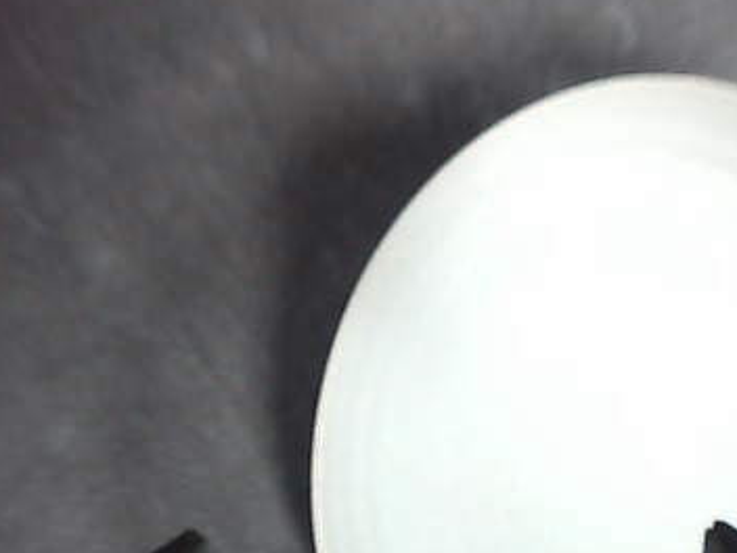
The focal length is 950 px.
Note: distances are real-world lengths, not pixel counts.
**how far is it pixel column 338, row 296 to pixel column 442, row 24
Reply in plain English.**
The estimated distance from pixel column 442, row 24 to pixel column 338, row 296 is 8.5 centimetres.

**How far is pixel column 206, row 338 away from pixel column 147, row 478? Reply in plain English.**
The real-world distance between pixel column 206, row 338 and pixel column 147, row 478 is approximately 3.9 centimetres.

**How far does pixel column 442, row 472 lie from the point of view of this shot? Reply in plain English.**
Looking through the camera, pixel column 442, row 472 is about 25.5 centimetres away.

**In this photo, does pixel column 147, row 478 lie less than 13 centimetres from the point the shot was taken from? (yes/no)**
No.

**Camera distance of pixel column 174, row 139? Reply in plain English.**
From where the picture was taken, pixel column 174, row 139 is about 25.9 centimetres away.

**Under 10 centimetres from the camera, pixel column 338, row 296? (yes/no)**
No.

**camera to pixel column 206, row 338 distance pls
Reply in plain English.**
In camera coordinates, pixel column 206, row 338 has a depth of 25.4 centimetres.

